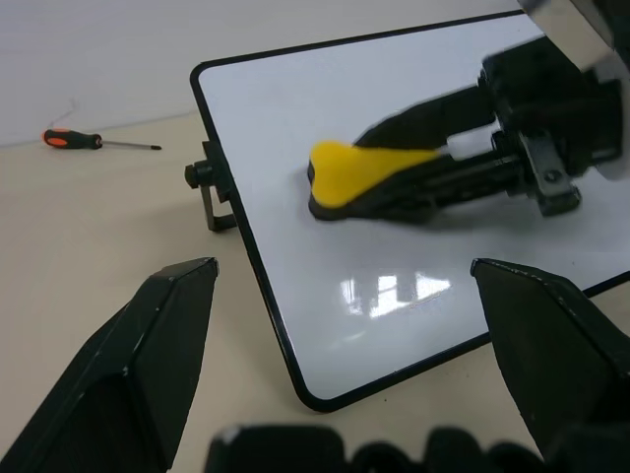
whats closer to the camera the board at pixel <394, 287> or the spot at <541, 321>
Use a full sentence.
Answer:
Of the board at pixel <394, 287> and the spot at <541, 321>, the shallower in depth is the spot at <541, 321>.
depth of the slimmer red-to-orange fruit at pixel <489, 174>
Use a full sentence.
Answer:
I can't tell, because I don't see any slimmer red-to-orange fruit.
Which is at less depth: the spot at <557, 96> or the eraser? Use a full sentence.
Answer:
Of the two, the spot at <557, 96> and the eraser, the one nearest the camera is the spot at <557, 96>.
